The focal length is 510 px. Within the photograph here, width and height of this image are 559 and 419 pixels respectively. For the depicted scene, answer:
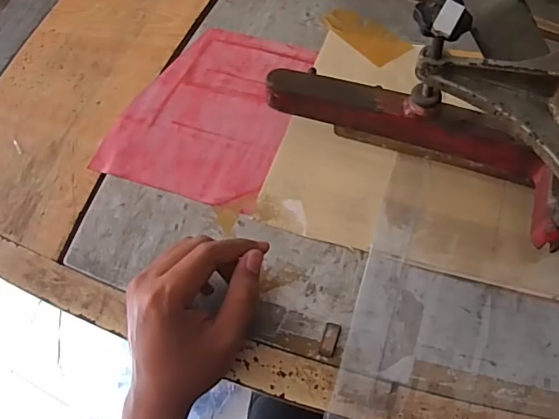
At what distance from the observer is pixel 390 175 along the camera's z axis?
0.422m

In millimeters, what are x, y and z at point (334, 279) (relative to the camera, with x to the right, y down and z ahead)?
(42, 54, 391)

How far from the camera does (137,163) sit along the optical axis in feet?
1.503

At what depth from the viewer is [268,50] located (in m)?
0.505

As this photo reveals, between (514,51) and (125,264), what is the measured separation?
1.155ft

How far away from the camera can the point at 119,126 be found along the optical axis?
47.9cm

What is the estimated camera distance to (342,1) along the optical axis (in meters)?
0.531

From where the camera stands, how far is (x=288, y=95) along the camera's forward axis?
412mm

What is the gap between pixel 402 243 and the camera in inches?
15.47

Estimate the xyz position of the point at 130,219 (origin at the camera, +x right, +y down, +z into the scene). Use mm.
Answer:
(-130, 9, 431)

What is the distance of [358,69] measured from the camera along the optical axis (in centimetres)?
47.3

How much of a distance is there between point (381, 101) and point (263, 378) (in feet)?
0.753

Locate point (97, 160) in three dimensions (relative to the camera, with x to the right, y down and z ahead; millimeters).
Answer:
(-174, -45, 464)

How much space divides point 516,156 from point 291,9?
299 millimetres

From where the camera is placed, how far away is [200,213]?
16.78 inches
